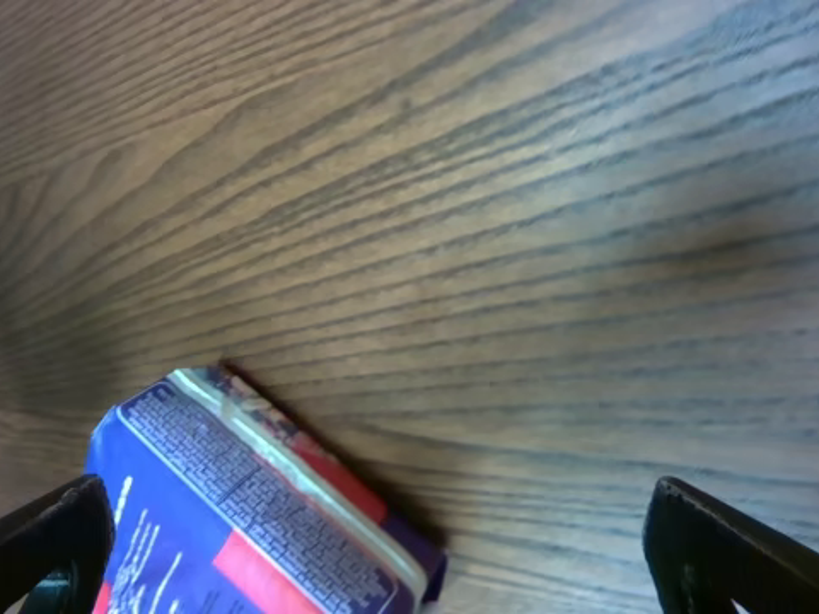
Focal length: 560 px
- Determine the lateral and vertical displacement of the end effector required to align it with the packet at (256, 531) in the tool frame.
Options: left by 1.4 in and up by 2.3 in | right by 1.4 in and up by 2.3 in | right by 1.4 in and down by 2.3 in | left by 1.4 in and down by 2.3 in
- left by 1.4 in and down by 2.3 in
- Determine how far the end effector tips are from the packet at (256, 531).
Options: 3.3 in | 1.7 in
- 3.3 in
